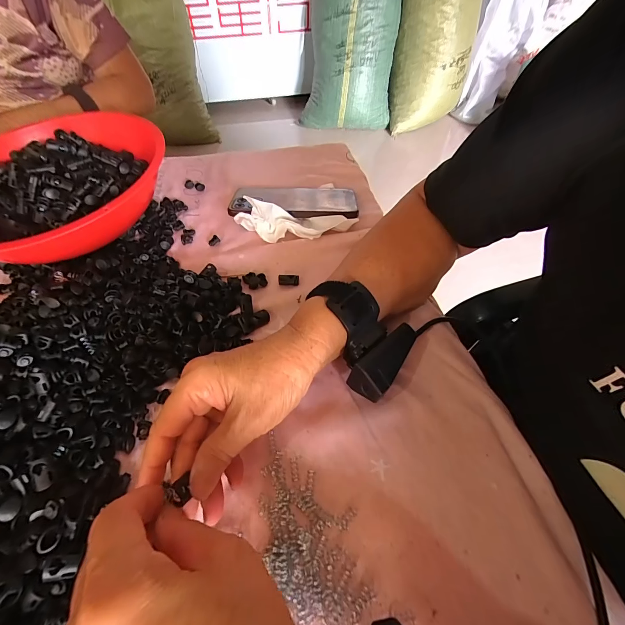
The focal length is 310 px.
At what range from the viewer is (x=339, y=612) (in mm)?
202

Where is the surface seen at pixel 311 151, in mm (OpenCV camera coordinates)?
(-3, -261, 483)

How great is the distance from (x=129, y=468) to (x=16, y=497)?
6.6 centimetres

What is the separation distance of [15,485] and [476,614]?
304mm

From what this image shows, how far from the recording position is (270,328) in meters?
0.310

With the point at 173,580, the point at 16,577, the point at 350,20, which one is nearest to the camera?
the point at 173,580

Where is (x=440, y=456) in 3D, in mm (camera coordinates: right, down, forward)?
(97, 108, 254)

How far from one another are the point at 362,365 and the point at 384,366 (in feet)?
0.068

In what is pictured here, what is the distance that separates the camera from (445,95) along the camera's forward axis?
1411mm

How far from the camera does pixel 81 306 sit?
0.260 metres

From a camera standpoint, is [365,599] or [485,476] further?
[485,476]

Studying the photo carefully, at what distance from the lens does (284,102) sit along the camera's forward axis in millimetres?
1630

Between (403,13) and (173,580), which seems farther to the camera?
(403,13)

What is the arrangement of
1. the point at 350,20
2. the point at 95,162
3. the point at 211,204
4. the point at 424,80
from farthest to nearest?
1. the point at 424,80
2. the point at 350,20
3. the point at 211,204
4. the point at 95,162

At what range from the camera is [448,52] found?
4.187ft

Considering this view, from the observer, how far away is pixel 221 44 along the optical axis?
1.441 m

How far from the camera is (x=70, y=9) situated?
1.447 feet

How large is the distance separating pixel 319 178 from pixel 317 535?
421mm

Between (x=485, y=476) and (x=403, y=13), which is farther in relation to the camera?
(x=403, y=13)

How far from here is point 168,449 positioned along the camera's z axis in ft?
0.654

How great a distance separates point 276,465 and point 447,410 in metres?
0.147

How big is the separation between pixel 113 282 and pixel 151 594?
0.256 metres

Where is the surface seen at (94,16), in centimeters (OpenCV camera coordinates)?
(-36.1, -49.2, 45.7)
